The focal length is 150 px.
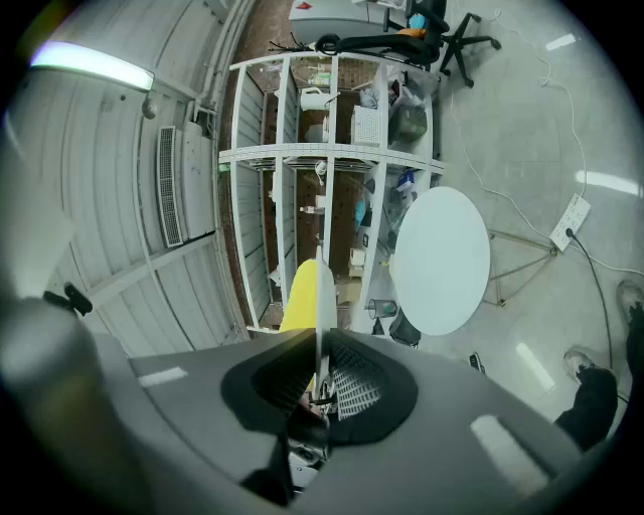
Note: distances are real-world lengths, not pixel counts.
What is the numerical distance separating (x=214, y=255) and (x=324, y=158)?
2.12m

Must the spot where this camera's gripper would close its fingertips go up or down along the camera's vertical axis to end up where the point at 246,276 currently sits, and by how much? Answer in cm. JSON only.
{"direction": "down", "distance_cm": 16.0}

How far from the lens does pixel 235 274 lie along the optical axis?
7.060 ft

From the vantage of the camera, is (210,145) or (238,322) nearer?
(210,145)

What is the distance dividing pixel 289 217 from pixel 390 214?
1073 mm

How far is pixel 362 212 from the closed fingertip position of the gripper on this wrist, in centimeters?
125.0

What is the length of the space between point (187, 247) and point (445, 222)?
7.276 ft

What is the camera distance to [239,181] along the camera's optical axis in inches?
48.15

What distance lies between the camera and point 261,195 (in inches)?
66.46

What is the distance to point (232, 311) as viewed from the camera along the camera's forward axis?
234.6 centimetres

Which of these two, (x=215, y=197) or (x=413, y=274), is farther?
(x=215, y=197)

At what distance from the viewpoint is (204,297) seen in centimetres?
194.7

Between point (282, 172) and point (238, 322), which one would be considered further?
point (238, 322)

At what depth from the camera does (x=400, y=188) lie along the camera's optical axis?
4.454 feet

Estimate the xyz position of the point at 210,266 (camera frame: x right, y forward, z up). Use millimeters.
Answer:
(-1797, 2095, -172)

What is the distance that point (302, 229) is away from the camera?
6.152 feet

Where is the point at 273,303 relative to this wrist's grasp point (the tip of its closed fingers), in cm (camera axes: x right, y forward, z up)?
(-78.7, 215.0, -69.9)

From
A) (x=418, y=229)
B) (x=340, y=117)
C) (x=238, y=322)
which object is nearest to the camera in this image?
(x=418, y=229)

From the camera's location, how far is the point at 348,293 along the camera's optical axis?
1507 millimetres

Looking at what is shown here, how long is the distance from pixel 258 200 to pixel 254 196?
108 mm

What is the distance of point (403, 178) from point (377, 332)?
193.1cm

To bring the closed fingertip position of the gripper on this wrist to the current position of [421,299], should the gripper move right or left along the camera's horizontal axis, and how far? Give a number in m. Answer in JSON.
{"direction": "right", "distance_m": 0.352}

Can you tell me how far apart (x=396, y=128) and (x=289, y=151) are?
36.61 inches

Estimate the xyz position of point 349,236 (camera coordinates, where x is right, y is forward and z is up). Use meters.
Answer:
(0.321, 1.886, 0.231)

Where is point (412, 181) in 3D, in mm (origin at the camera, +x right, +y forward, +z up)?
(800, 1197, 671)

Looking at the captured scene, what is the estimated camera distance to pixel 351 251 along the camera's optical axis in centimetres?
151.0

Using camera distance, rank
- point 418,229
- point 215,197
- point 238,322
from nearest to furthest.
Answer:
point 418,229 < point 215,197 < point 238,322
